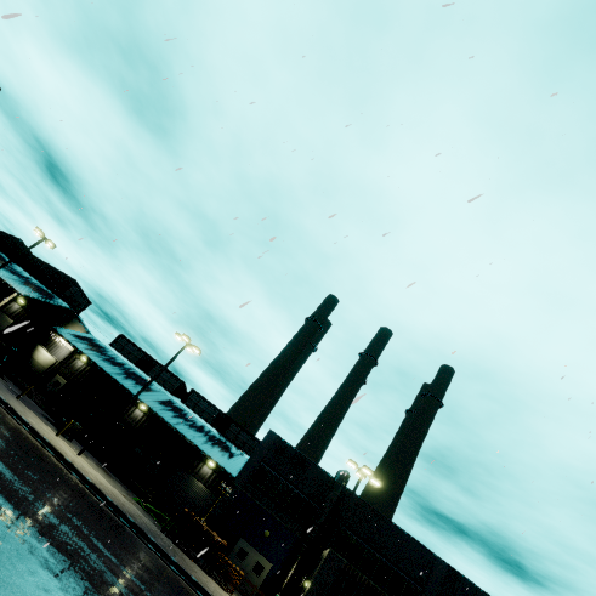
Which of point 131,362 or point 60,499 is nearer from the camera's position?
point 60,499

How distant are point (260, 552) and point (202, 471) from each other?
11.6 metres

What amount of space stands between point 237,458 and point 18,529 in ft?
100

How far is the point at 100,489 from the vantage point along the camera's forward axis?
66.1 feet

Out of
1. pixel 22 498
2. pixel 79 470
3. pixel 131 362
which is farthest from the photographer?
pixel 131 362

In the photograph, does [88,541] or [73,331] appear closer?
[88,541]

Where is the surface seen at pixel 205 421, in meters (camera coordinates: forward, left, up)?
(44.49, 10.42, -13.94)

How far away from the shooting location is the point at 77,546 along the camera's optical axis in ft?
37.0

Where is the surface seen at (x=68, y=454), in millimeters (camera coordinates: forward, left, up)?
(22613, 13085, -8904)

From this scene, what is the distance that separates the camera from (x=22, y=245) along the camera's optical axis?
44.5 metres

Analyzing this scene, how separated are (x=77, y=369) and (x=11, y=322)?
8051 millimetres

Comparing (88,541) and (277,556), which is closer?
(88,541)

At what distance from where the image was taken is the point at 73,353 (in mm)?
44389

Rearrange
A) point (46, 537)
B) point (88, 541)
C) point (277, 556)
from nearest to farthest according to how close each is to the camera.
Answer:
point (46, 537)
point (88, 541)
point (277, 556)

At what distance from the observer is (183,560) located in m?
21.0

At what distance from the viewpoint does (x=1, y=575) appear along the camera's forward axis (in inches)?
276

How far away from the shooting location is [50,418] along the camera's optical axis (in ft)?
112

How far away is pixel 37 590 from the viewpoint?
7503 millimetres

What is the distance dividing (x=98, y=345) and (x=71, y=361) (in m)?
3.70

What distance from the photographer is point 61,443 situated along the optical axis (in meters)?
24.2

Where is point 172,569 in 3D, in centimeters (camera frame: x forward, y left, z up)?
(1823, 571, -1239)

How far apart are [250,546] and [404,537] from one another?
12.0 metres

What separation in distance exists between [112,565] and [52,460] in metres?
9.55
